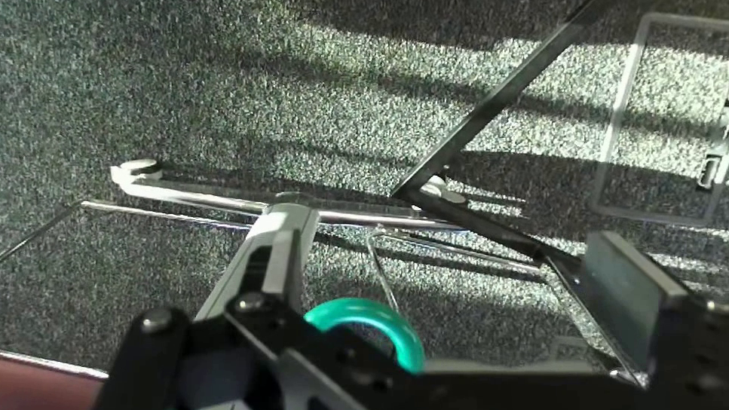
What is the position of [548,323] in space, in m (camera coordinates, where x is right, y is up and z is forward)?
(0.354, -0.229, 1.031)

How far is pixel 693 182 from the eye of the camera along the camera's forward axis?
0.921 metres

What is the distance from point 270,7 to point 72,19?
1.145 feet

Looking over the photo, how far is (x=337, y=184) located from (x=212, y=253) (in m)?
0.286

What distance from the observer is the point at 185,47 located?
0.867 metres

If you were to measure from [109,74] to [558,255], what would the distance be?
80.8cm

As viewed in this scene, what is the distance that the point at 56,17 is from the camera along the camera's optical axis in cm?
85.7

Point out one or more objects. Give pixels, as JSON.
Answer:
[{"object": "table leg", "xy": [292, 231]}, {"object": "hanger", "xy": [394, 329]}]

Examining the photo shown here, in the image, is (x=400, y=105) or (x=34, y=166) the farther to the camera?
(x=34, y=166)

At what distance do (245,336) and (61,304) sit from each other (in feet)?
3.730

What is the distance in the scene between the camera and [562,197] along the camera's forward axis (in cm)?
94.0

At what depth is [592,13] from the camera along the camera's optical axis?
694 mm

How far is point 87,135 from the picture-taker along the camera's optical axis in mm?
927

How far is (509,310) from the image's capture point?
1.027m

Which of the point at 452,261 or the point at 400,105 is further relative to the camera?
the point at 452,261

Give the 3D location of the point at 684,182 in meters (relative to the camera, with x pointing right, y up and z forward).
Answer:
(0.550, 0.040, 0.921)

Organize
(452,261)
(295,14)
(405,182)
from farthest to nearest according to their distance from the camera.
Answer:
(452,261) → (295,14) → (405,182)

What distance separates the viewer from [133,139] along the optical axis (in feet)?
3.038
